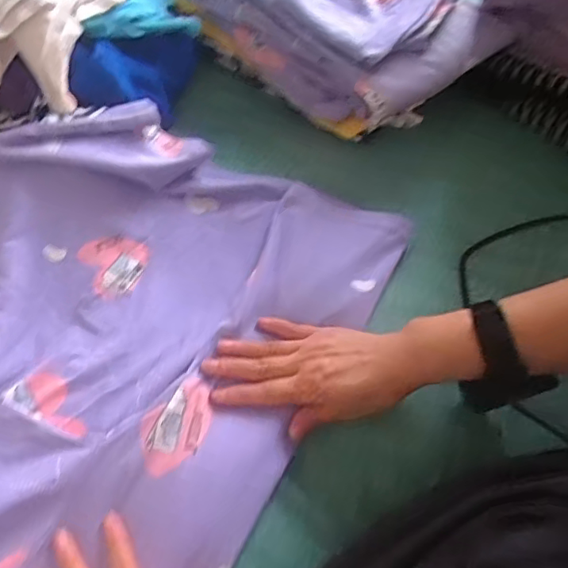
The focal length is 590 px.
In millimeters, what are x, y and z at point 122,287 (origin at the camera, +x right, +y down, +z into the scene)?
(-154, 3, 549)

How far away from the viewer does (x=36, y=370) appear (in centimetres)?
49.5

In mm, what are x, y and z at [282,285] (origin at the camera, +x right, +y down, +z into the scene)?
(-4, 0, 574)

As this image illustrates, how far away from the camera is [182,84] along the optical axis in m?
0.696

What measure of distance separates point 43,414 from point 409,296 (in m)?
0.351

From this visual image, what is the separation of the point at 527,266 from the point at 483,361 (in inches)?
7.48

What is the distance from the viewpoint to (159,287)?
565 mm

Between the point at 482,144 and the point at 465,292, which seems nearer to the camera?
the point at 465,292

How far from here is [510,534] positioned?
1.308 ft

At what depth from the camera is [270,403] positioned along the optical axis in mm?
509

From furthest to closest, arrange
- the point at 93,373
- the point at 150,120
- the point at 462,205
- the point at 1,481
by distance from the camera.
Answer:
the point at 462,205
the point at 150,120
the point at 93,373
the point at 1,481

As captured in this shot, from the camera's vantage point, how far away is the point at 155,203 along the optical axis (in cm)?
58.5

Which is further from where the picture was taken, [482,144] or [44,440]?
[482,144]

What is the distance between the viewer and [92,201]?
0.552 meters

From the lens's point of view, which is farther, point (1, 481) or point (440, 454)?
point (440, 454)

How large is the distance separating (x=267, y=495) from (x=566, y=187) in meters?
0.484

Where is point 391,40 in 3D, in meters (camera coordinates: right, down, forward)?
(0.110, -0.257, 0.637)

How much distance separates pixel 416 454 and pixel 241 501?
0.495 ft

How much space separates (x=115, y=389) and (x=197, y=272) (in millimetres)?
149

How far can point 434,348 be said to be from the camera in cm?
47.8

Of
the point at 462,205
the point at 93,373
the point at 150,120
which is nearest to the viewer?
the point at 93,373

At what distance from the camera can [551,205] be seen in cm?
70.9

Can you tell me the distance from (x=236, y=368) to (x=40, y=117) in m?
0.328
